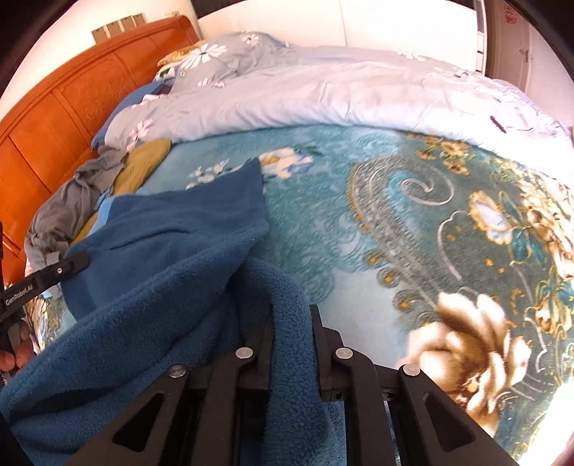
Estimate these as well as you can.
1. Now determine: the spot at pixel column 438, row 193 or the spot at pixel column 453, row 152, which is farther from the camera?
The spot at pixel column 453, row 152.
2. From the camera's point of view, which is nearer: the spot at pixel column 169, row 103 or the spot at pixel column 381, row 306?
The spot at pixel column 381, row 306.
3. Guess how far the spot at pixel column 367, row 308 is from the lens.
~18.3 cm.
4. What is the distance between the camera and the spot at pixel column 356, row 76?
~37.4 cm.
5. Tell me how far into the scene the spot at pixel column 255, row 200 sits, measured from the camera.
~27.5 cm.
6. I'd like to know the distance between the spot at pixel column 356, row 76 and the spot at pixel column 453, row 152.
~29.0 cm.
